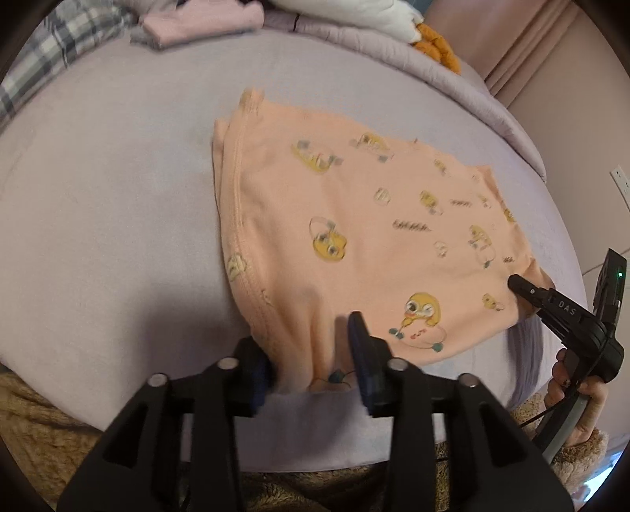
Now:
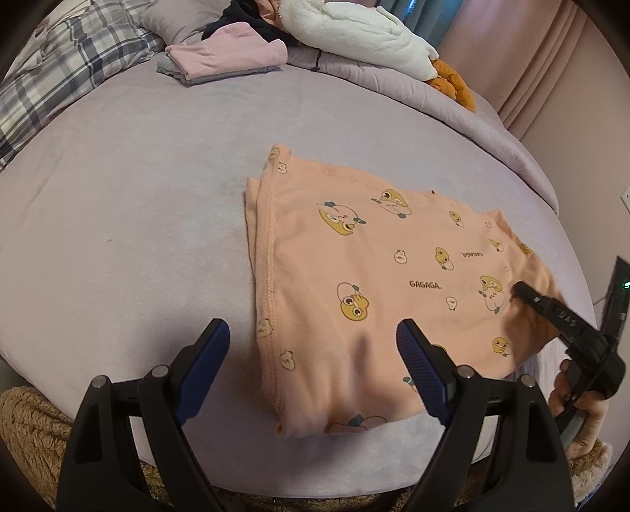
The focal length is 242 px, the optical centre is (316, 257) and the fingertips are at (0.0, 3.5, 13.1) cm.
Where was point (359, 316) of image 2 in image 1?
[335, 255]
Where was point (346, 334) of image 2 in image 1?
[322, 274]
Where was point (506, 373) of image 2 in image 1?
[509, 324]
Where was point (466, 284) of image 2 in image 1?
[455, 231]
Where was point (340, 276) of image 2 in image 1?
[314, 211]
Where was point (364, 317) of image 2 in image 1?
[341, 256]
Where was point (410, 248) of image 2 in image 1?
[393, 189]
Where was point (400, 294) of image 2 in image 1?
[382, 235]
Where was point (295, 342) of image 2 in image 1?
[270, 278]
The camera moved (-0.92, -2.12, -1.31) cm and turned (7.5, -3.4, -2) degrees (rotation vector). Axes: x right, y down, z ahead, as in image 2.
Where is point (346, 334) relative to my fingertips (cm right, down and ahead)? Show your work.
Match in image 1: (322, 274)
Lens distortion: too large to triangulate
Depth by eye ≈ 13.4 cm
Right of the camera ≈ 1.8 cm
Down from the camera ≈ 4.5 cm
From the fingertips = (right, down, depth) - fingertips = (1.8, 4.5, 13.4) - (0.0, 3.5, 13.1) = (1.8, 1.0, 0.3) cm
Between the fingers? maybe
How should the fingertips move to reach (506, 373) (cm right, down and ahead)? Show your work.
Match in image 1: (509, 324)
Lens distortion: too large to triangulate
Depth by eye ≈ 15.3 cm
Right of the camera ≈ 17.9 cm
Down from the camera ≈ 10.9 cm
From the fingertips = (right, down, depth) - fingertips = (17.9, 10.9, 15.3) - (0.0, 3.5, 13.1) = (17.9, 7.4, 2.2) cm
Between the fingers? no
